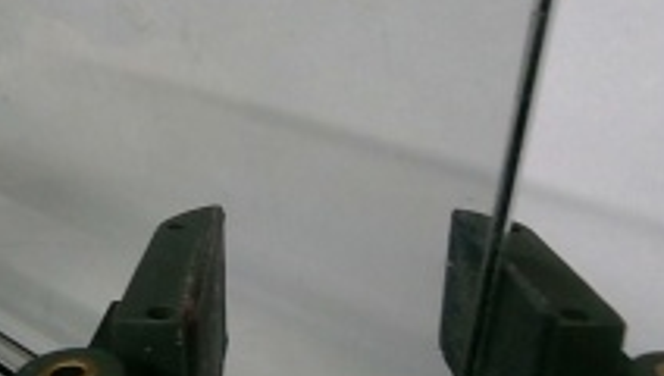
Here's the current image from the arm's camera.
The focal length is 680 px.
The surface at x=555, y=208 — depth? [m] About 0.208 meters.
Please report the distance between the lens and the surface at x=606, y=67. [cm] About 24.0 centimeters.
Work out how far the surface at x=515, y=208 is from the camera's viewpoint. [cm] About 21.0 centimeters.
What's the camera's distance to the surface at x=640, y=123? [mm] About 222 millimeters.
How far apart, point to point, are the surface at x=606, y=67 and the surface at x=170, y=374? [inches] About 8.3 inches.
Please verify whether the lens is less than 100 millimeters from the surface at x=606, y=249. No.
